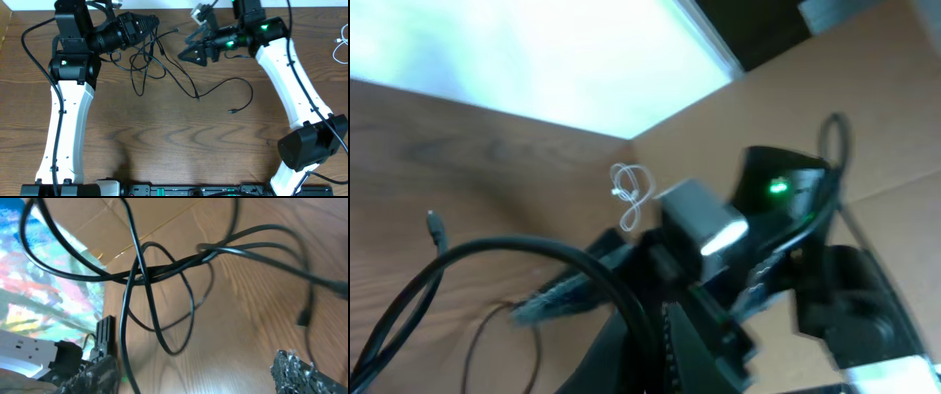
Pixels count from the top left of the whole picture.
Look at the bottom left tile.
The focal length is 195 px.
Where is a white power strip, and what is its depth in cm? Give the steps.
Position in the image: (24, 353)
Edge pixels: (20, 373), (29, 337)
Apparent size = √((29 − 20)² + (373 − 337)²) = 37 px
Physical size ≈ 6.6 cm
Distance = focal length × physical size / apparent size = 195 × 6.6 / 37 = 34.8 cm
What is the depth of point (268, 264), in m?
0.450
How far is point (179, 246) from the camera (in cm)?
69.2
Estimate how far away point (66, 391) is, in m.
0.062
